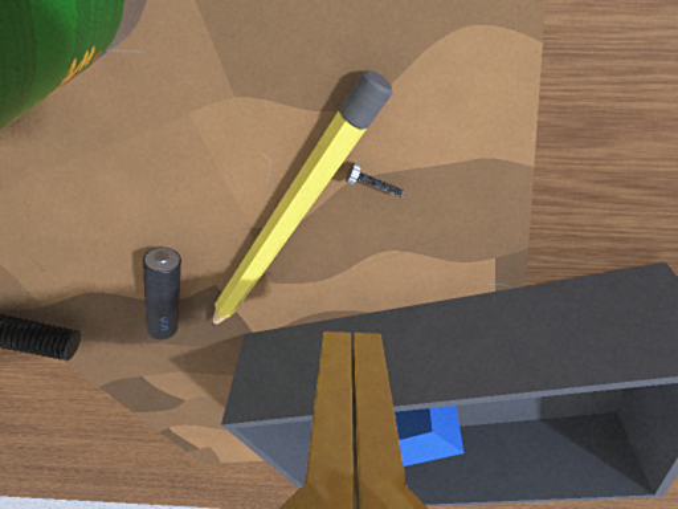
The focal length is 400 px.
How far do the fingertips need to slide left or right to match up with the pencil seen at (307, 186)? Left: 0.6 inches.
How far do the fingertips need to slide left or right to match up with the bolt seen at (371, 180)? Right: 0.3 inches.
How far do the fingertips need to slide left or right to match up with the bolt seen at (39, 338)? Left: 5.9 inches.
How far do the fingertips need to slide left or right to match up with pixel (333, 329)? Left: 0.3 inches.
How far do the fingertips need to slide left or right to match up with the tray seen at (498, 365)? Right: 2.2 inches.
